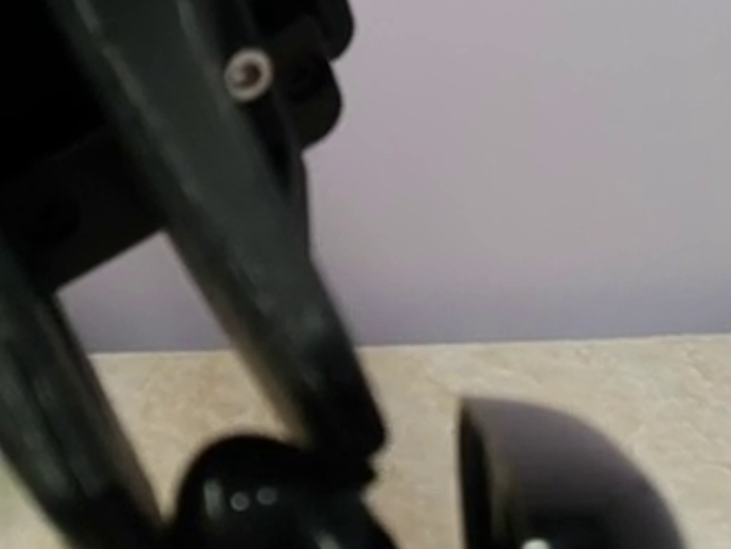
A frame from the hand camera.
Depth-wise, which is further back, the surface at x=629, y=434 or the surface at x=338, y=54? Probably the surface at x=629, y=434.
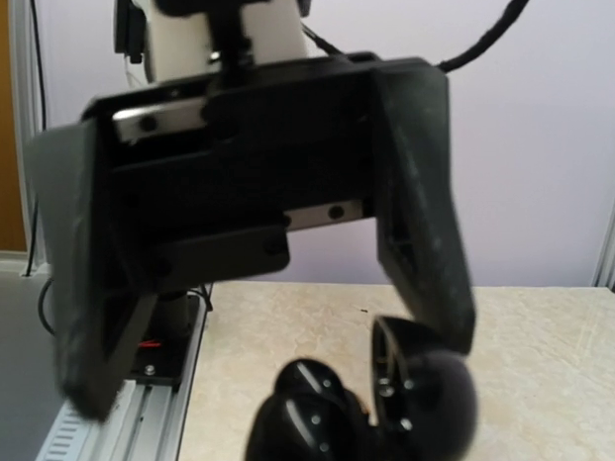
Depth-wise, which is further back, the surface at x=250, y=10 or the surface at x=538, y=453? Probably the surface at x=538, y=453.
